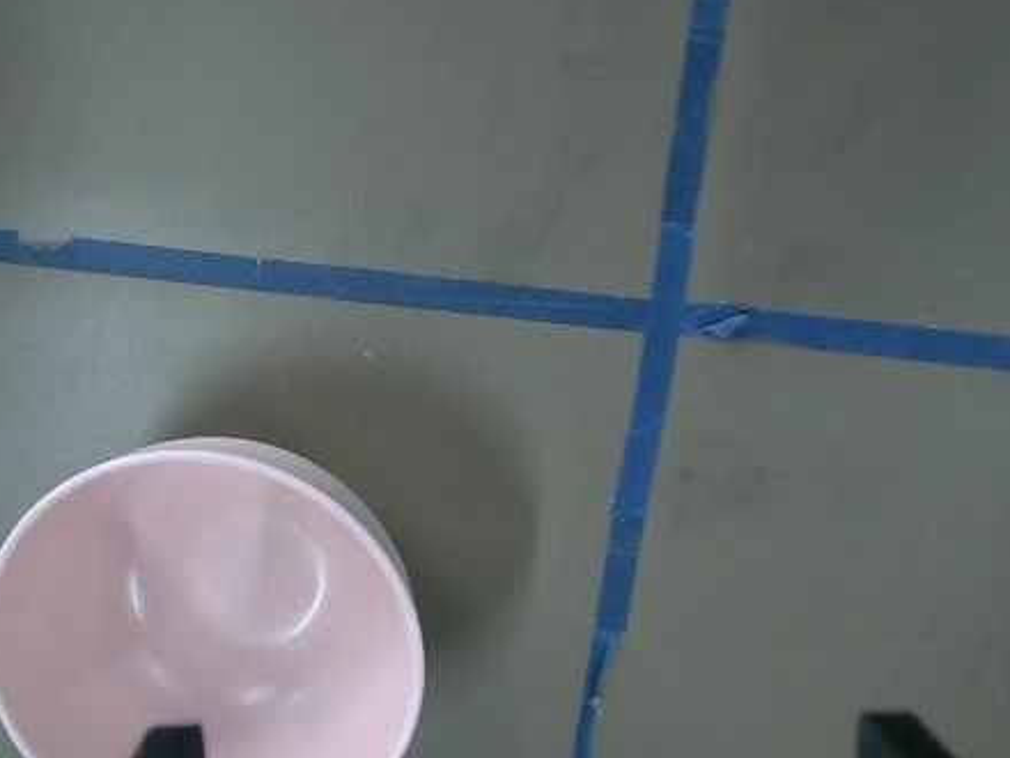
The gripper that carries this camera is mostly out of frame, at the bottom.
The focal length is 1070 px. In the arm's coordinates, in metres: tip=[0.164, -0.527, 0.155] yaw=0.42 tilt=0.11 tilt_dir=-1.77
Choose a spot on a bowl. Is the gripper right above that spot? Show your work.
Bowl: pixel (207, 584)
Spot straight below the gripper: (524, 449)
Gap right in the image ≈ -0.099 m
Gap up in the image ≈ -0.042 m
Image right, in the arm's axes = (cos(yaw), sin(yaw)) = (cos(0.42), sin(0.42)) = (0.913, 0.408)
Image up, in the arm's axes = (-sin(yaw), cos(yaw)) = (-0.408, 0.913)
Move = gap right × image right + gap up × image up = -0.099 × (0.913, 0.408) + (-0.042) × (-0.408, 0.913) = (-0.073, -0.079) m
Goal = tip + move = (0.164, -0.527) + (-0.073, -0.079) = (0.091, -0.606) m
Distance to move = √((-0.073)² + (-0.079)²) = 0.108 m
Lined up (within 0.02 m)? 0.108 ≥ 0.02, so no
